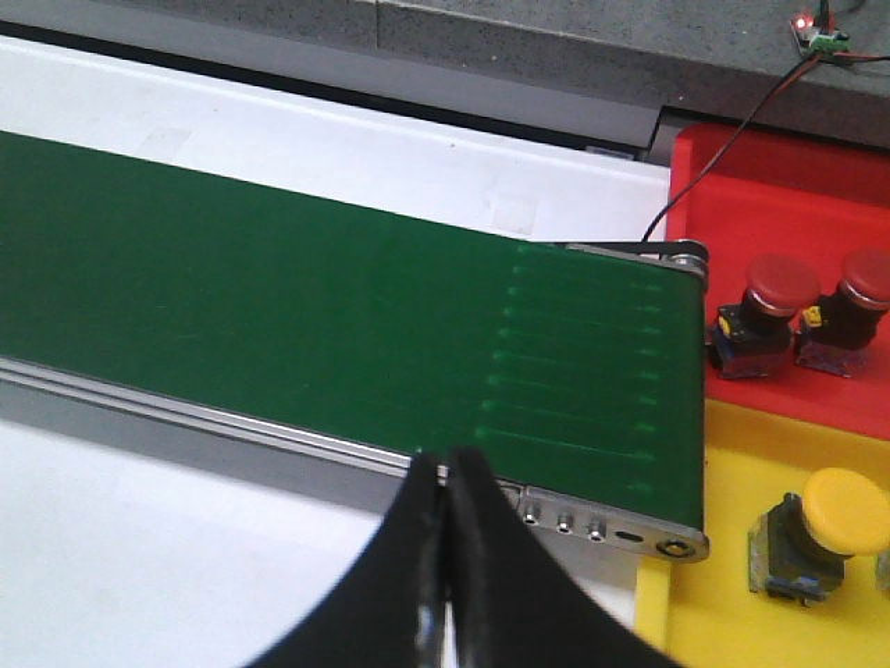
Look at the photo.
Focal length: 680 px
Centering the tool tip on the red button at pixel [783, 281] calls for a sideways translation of 6.9in to the right.
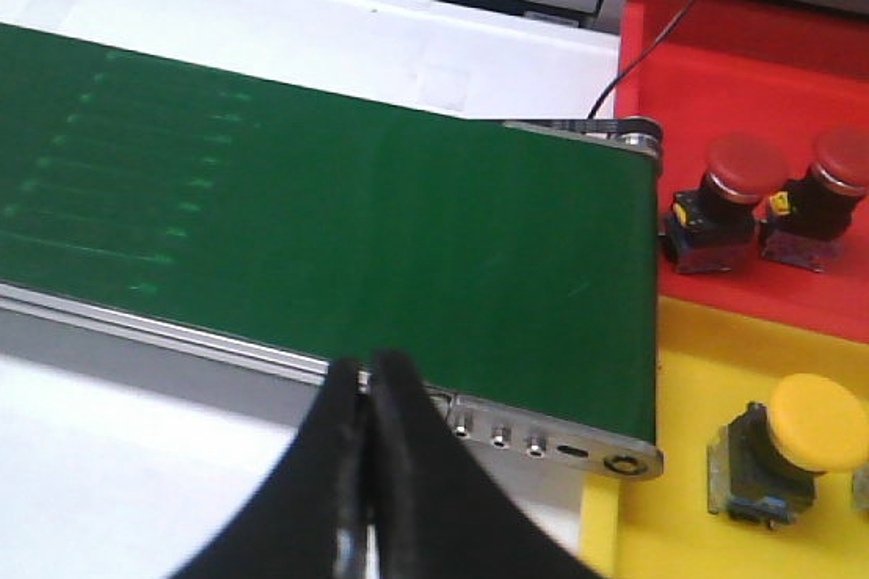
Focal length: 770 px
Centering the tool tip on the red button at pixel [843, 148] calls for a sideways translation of 9.0in to the right.
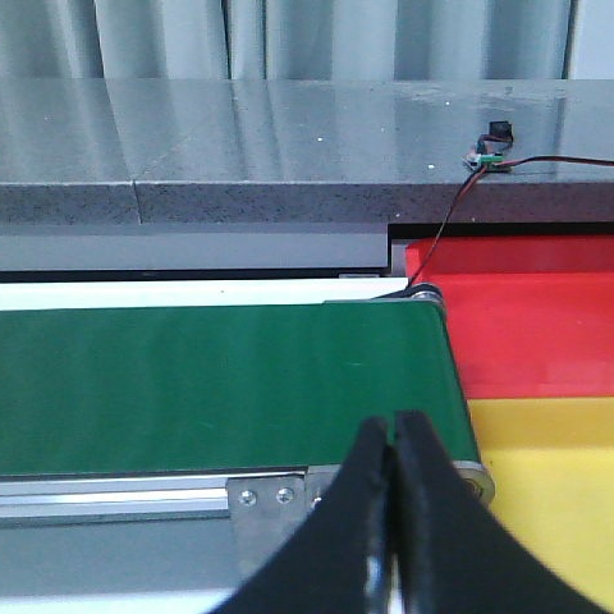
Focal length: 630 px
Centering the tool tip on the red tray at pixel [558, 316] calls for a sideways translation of 5.5in to the right.
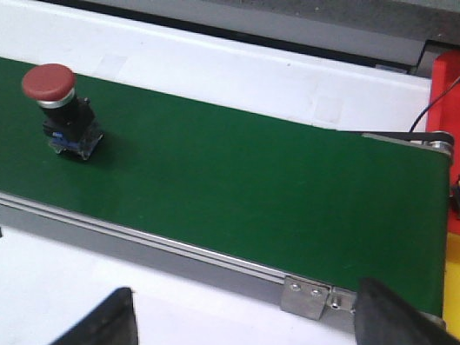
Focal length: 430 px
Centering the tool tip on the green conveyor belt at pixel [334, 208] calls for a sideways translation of 2.7in to the right.
